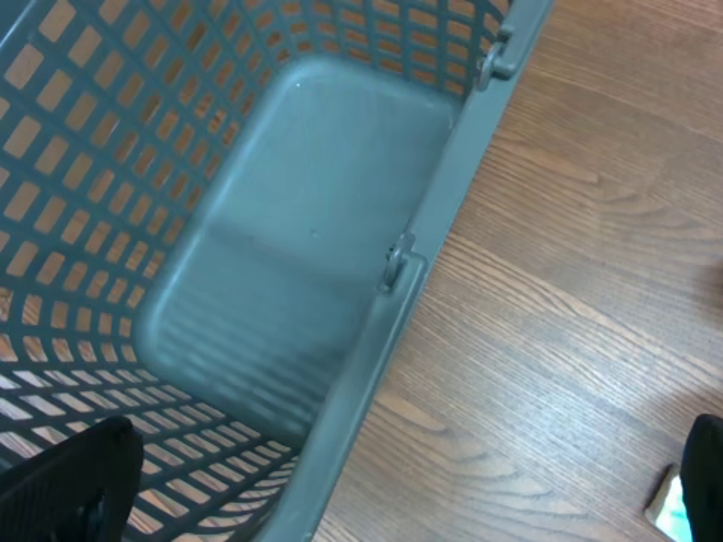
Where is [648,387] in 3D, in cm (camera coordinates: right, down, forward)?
(25.3, 10.3, 41.0)

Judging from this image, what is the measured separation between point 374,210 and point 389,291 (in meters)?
0.297

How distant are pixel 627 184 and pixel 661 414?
219mm

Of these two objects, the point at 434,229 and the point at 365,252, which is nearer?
the point at 434,229

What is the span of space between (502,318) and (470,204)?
0.390 ft

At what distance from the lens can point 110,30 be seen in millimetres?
337

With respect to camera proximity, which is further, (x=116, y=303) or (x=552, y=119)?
(x=552, y=119)

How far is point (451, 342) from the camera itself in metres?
0.452

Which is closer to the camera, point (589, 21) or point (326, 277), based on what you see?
point (326, 277)

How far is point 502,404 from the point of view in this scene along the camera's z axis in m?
0.430

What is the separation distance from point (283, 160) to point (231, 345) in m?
0.193

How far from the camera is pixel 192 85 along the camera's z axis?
0.423 m

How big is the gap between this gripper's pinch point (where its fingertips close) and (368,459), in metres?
0.370

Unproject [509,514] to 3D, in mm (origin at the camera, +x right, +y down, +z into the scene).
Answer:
(127, 207, 406)

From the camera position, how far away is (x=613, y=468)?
0.399 m

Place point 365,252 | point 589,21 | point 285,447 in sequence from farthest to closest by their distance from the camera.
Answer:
1. point 589,21
2. point 365,252
3. point 285,447

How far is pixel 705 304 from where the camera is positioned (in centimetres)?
41.9

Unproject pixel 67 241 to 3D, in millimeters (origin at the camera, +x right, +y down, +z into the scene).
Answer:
(-218, -22, 380)

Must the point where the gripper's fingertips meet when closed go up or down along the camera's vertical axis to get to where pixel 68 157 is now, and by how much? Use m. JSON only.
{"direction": "up", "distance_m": 0.113}

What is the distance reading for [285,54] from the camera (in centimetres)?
51.5

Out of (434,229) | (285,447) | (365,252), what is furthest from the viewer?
(365,252)

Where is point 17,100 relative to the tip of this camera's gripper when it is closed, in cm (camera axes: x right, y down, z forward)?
(-21.3, -13.7, 21.5)

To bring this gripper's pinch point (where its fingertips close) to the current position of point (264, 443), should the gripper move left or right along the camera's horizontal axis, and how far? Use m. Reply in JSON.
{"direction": "left", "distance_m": 0.086}

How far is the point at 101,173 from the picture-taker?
0.383m

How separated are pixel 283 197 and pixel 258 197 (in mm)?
27

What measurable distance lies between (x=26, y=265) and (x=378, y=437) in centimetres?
30.4

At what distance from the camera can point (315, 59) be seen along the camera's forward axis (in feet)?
1.712
